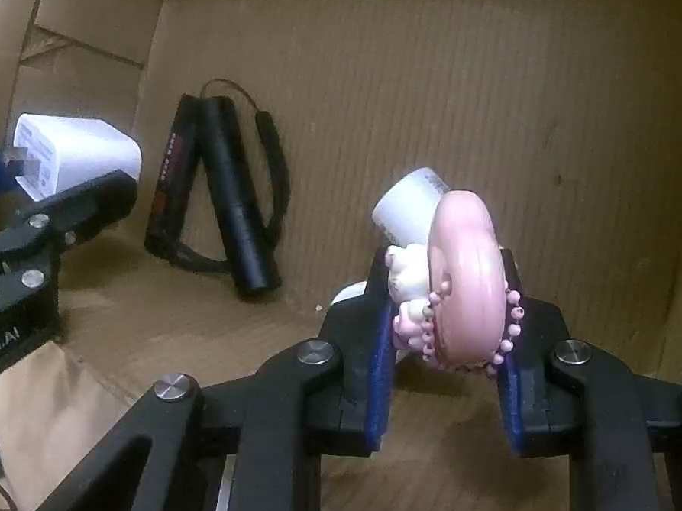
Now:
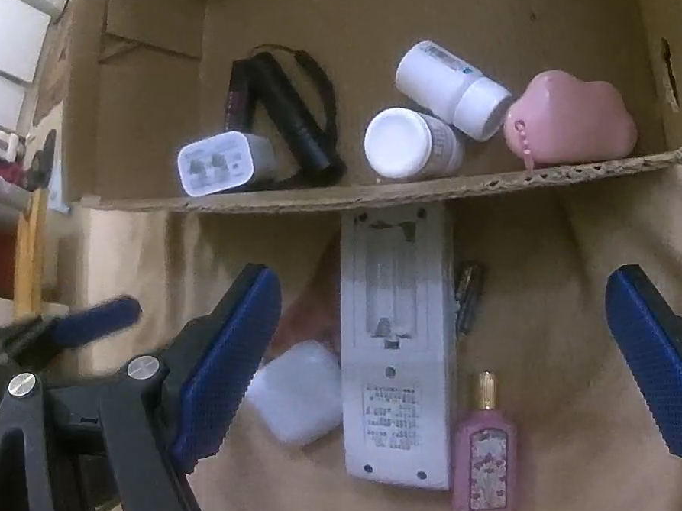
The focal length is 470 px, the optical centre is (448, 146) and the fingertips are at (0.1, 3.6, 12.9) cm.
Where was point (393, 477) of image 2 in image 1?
out of view
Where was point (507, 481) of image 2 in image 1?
out of view
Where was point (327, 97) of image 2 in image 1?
[279, 186]
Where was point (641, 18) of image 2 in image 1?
out of view
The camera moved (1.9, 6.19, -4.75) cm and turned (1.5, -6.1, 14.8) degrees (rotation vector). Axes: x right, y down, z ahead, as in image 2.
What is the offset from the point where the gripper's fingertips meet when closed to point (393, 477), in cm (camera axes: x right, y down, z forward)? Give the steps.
Same point in image 1: out of view, so can't triangulate
Depth ≈ 15.3 cm
Right of the camera ≈ -2.2 cm
Down from the camera ≈ 13.2 cm
From the fingertips = (right, down, depth) - fingertips = (-2.2, 13.2, 15.3) - (0.1, 3.6, 12.9) = (-2.3, 9.6, 2.4) cm
Between the fingers? no
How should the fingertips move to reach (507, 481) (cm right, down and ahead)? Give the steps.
Same point in image 1: out of view, so can't triangulate
Depth ≈ 14.6 cm
Right of the camera ≈ 2.3 cm
Down from the camera ≈ 12.8 cm
From the fingertips = (right, down, depth) - fingertips = (2.3, 12.8, 14.6) - (0.1, 3.6, 12.9) = (2.2, 9.2, 1.7) cm
Between the fingers? no
